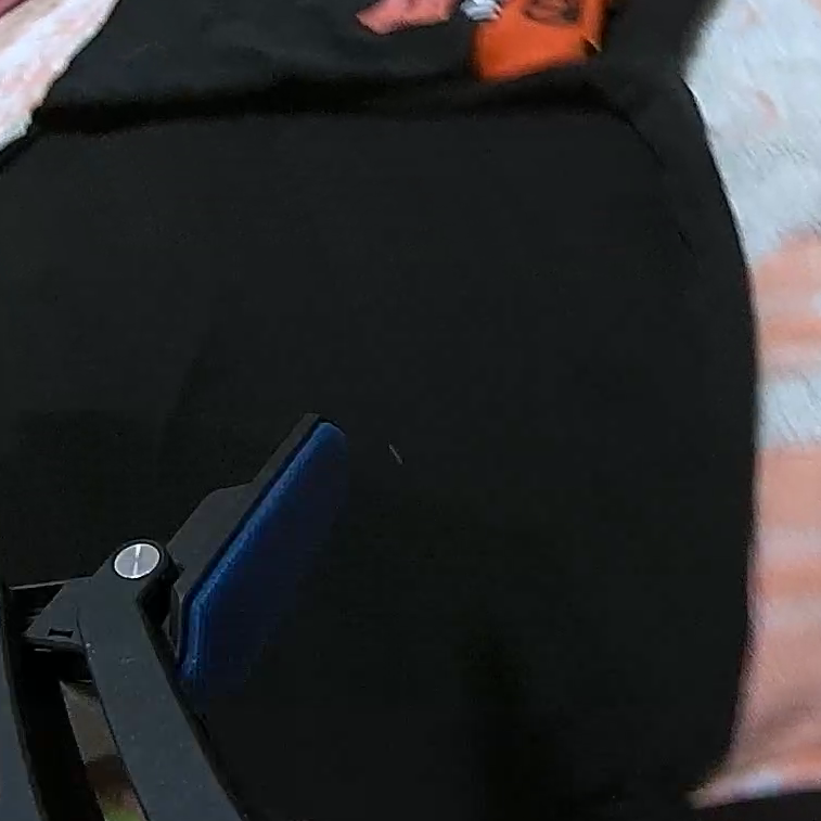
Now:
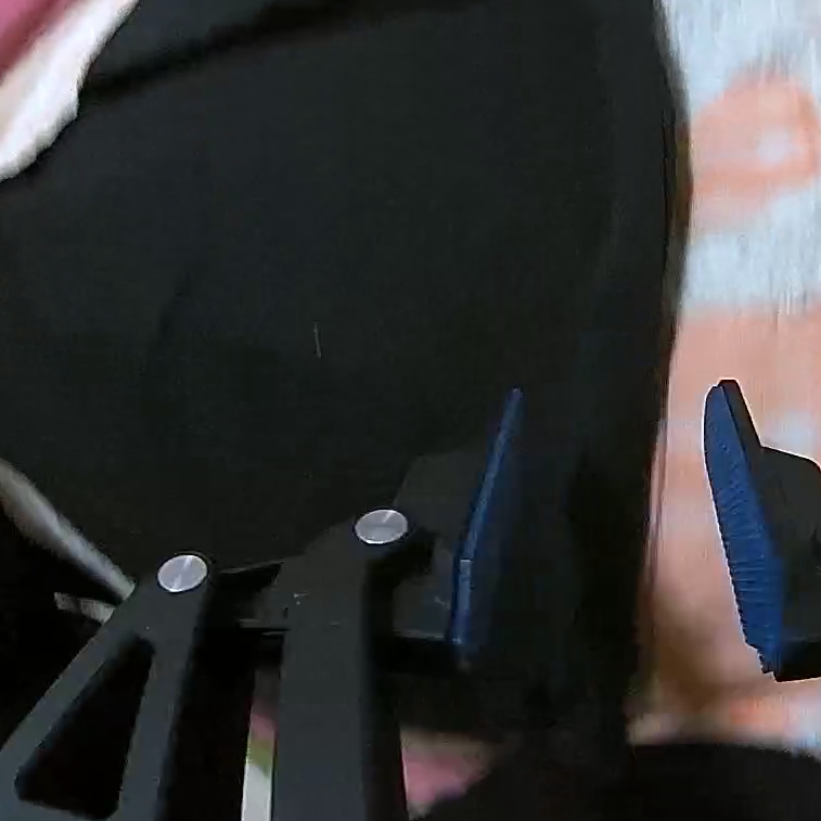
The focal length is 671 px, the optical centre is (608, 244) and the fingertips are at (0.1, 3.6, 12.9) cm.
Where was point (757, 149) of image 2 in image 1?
[813, 302]
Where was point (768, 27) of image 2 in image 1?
[811, 192]
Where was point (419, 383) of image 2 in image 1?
[504, 505]
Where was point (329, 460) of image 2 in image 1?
[415, 570]
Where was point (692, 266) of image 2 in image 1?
[767, 401]
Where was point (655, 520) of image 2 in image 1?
[749, 625]
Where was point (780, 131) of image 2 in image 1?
out of view
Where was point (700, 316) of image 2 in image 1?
[779, 445]
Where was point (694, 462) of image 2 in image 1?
[779, 569]
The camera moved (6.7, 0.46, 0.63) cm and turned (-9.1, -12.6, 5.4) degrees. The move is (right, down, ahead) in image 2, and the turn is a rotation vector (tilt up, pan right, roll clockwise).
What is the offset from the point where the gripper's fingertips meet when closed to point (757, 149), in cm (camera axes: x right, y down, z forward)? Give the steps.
Same point in image 1: (813, 302)
Lens distortion: small
Without the rotation = (813, 302) rotated by (9.1, 12.6, -5.4) degrees = (989, 166)
Shift in x = 989 - 757 = 232 px
Pixels from centre = 989 - 608 = 381 px
Depth = (focal length * move right - pixels from centre * move ahead) / shift = (671 * 6.7 - 381 * 0.63) / 232 = (4495.7 - 240.03) / 232 = 4255.67 / 232 = 18.3 cm
Right of the camera = (x - centre x) * depth / focal length = (757 - 608) * 18.3 / 671 = 4.1 cm
Down from the camera = (y - centre y) * depth / focal length = (149 - 244) * 18.3 / 671 = -2.6 cm
Offset = (right, down, depth) - fingertips = (4.1, -2.6, 18.3) - (0.1, 3.6, 12.9) = (4.0, -6.2, 5.4) cm
Between the fingers? no
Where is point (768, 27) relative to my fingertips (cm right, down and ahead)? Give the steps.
Same point in image 1: (811, 192)
Lens distortion: small
Without the rotation = (811, 192) rotated by (9.1, 12.6, -5.4) degrees = (984, 42)
Shift in x = 984 - 768 = 216 px
Pixels from centre = 984 - 608 = 376 px
Depth = (focal length * move right - pixels from centre * move ahead) / shift = (671 * 6.7 - 376 * 0.63) / 216 = (4495.7 - 236.88) / 216 = 4258.82 / 216 = 19.7 cm
Right of the camera ~ 5.0 cm
Down from the camera ~ -6.8 cm
Offset = (right, down, depth) - fingertips = (5.0, -6.8, 19.7) - (0.1, 3.6, 12.9) = (4.9, -10.4, 6.8) cm
Between the fingers? no
